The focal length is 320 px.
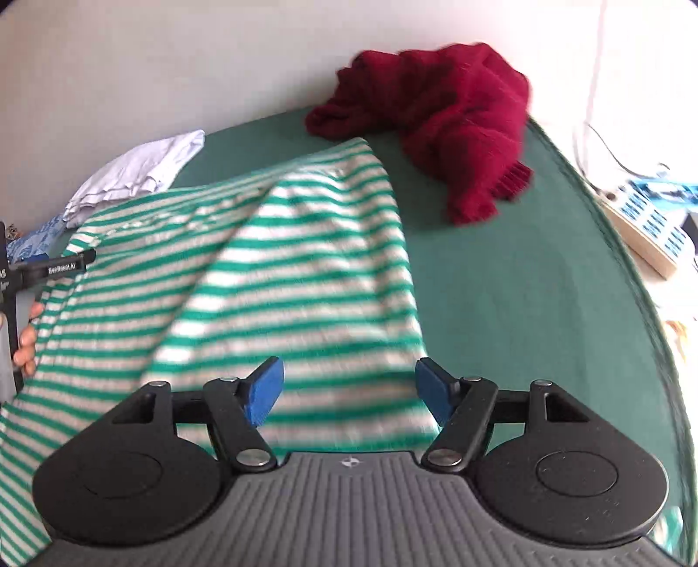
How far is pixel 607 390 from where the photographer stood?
12.9 centimetres

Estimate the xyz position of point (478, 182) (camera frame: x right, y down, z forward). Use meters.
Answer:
(0.093, -0.079, 0.221)

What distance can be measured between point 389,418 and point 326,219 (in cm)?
15.1

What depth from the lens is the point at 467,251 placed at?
0.206 meters

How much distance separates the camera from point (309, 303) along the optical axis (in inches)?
7.93

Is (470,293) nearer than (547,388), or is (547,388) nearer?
(547,388)

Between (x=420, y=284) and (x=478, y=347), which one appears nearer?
(x=478, y=347)

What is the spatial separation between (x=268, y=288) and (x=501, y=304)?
150 mm

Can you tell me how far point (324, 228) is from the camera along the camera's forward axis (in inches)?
9.31

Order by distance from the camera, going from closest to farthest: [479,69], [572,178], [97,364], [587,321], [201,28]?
[587,321], [97,364], [572,178], [479,69], [201,28]

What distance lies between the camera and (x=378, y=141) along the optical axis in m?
0.320

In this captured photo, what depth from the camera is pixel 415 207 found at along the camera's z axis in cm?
24.2

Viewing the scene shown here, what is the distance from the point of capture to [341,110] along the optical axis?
354mm

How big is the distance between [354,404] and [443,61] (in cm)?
32.3

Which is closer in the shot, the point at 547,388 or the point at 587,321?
the point at 547,388

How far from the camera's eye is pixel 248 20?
342 millimetres

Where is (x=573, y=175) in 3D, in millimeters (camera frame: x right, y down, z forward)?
(201, -102, 235)

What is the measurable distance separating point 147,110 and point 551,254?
65.4 centimetres

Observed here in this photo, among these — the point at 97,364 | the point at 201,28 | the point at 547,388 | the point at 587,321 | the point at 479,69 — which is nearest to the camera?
the point at 547,388

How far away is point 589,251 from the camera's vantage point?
185 mm

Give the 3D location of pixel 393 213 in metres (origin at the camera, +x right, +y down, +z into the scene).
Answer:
(0.029, -0.055, 0.234)

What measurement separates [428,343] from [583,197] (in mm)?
191

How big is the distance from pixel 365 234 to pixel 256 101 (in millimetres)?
391
